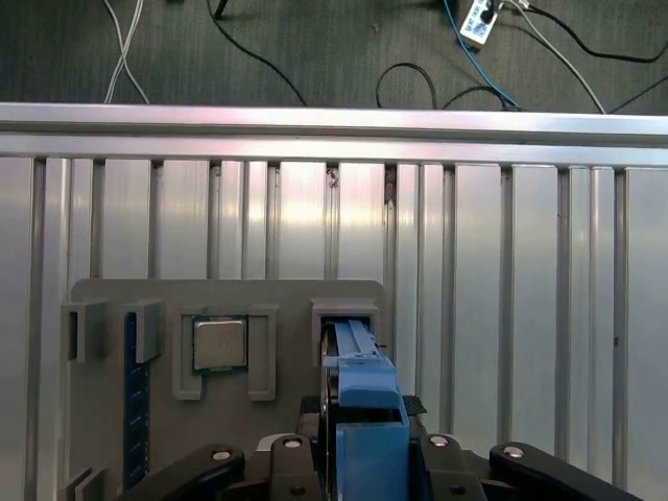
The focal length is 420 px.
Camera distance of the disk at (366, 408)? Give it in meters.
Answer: It's about 0.126 meters away.
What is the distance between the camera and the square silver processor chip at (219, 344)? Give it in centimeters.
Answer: Somewhere near 26.2 centimeters.
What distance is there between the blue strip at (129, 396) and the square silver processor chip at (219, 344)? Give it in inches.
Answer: About 2.4 inches, straight-line.
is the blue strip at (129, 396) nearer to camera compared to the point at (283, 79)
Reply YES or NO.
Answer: YES
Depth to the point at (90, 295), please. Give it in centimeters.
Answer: 27.0 centimeters, roughly.
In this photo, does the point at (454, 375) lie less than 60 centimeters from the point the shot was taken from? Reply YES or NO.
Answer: YES
